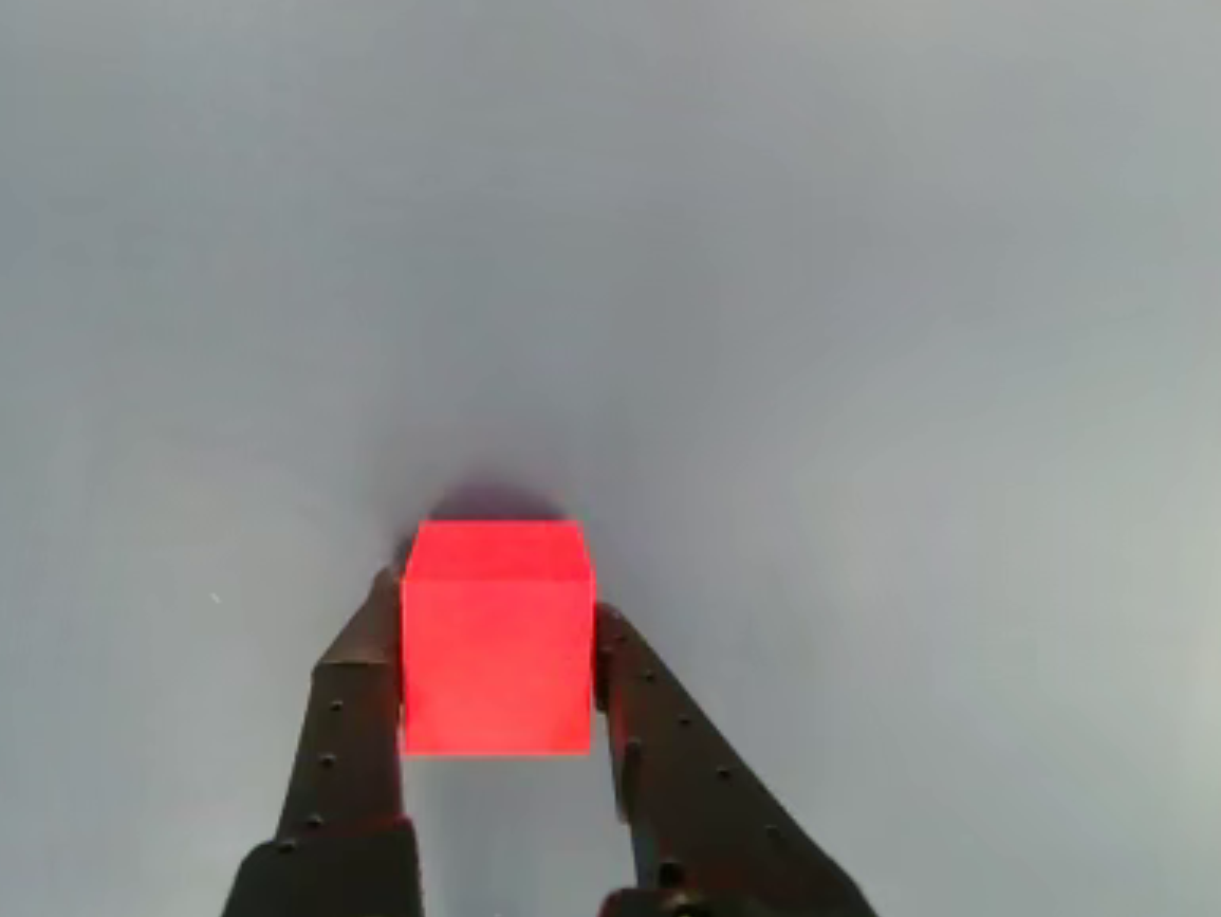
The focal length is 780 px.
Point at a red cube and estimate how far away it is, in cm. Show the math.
Position in the image: (499, 591)
Edge pixels: (404, 637), (591, 637)
Apparent span = 591 − 404 = 187 px
True span ≈ 2.9 cm
Depth = focal length × true span ÷ apparent span = 780 × 2.9 ÷ 187 = 12.1 cm
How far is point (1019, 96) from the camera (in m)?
0.15
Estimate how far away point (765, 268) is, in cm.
14.9
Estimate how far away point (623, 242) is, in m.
0.15
